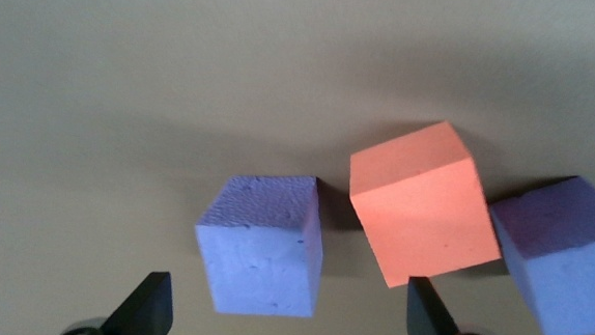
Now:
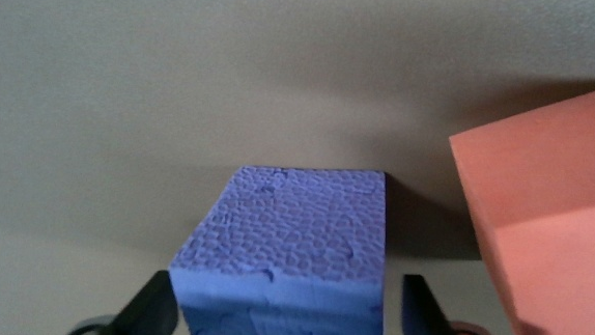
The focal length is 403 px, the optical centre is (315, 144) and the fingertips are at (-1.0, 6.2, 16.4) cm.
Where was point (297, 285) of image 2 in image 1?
[261, 231]
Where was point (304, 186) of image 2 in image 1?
[268, 185]
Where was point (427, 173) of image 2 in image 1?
[341, 177]
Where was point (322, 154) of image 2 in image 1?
[279, 167]
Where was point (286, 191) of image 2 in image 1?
[258, 188]
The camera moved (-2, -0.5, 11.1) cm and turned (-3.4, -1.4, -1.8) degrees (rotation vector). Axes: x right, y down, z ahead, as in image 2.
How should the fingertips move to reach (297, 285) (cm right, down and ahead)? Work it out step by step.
In image 1: (261, 231)
Lens distortion: small
Corrected for the turn = (261, 231) rotated by (3.4, 1.4, 1.8) degrees = (269, 204)
Disparity in y = 204 - 285 = -81 px
Pixels from centre = 204 - 144 = 60 px
Depth = (focal length * move down - pixels from centre * move ahead) / disparity = (403 * (-0.5) - 60 * 11.1) / (-81) = (-201.5 - 666) / (-81) = -867.5 / (-81) = 10.7 cm
Right of the camera = (x - centre x) * depth / focal length = (297 - 315) * 10.7 / 403 = -0.5 cm
Down from the camera = (y - centre y) * depth / focal length = (285 - 144) * 10.7 / 403 = 3.7 cm
Offset = (right, down, depth) - fingertips = (-0.5, 3.7, 10.7) - (-1.0, 6.2, 16.4) = (0.5, -2.5, -5.7) cm
Would closing now pinch that exact spot? no
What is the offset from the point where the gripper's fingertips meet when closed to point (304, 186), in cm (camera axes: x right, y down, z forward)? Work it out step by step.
In image 1: (268, 185)
Lens distortion: small
Corrected for the turn = (268, 185) rotated by (3.4, 1.4, 1.8) degrees = (277, 160)
Disparity in x = 277 - 304 = -27 px
Pixels from centre = 277 - 315 = -38 px
Depth = (focal length * move right - pixels from centre * move ahead) / disparity = (403 * (-2) - (-38) * 11.1) / (-27) = (-806 - (-421.8)) / (-27) = -384.2 / (-27) = 14.2 cm
Right of the camera = (x - centre x) * depth / focal length = (304 - 315) * 14.2 / 403 = -0.4 cm
Down from the camera = (y - centre y) * depth / focal length = (186 - 144) * 14.2 / 403 = 1.5 cm
Offset = (right, down, depth) - fingertips = (-0.4, 1.5, 14.2) - (-1.0, 6.2, 16.4) = (0.6, -4.7, -2.2) cm
Would closing now pinch that exact spot? no
